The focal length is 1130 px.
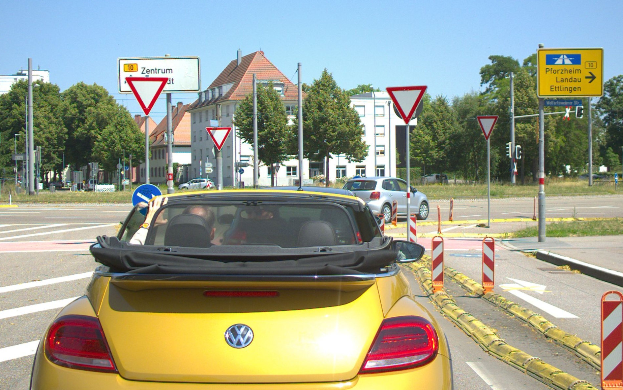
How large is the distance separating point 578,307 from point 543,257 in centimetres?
831

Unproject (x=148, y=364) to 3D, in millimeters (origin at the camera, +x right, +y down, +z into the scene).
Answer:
(-632, 650, 4375)

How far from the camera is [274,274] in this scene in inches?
186

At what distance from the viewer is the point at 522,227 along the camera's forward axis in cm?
3212

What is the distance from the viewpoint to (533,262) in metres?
20.7

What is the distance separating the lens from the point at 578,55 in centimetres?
2556

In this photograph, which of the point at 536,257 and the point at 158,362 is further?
the point at 536,257

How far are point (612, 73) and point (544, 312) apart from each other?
13798mm

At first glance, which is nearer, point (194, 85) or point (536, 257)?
point (536, 257)

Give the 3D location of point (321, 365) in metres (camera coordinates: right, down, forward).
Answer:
(0.04, 0.65, 4.34)

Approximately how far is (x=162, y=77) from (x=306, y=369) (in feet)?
57.1

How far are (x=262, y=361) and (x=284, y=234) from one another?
1452 millimetres

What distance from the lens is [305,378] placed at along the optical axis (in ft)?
14.2

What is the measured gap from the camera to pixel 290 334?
443cm

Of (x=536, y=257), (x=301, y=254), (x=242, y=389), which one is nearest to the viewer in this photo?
(x=242, y=389)

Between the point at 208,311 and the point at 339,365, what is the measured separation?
22.7 inches

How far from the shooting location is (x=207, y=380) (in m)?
4.30

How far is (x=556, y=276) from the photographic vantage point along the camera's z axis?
17.8m

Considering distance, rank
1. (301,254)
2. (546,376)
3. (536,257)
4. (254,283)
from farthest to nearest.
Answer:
(536,257) > (546,376) > (301,254) > (254,283)

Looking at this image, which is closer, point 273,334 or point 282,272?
point 273,334

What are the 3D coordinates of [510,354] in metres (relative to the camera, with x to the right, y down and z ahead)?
(1.68, 1.34, 9.55)

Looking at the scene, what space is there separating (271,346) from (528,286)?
12.2m

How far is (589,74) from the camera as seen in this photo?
25600 mm
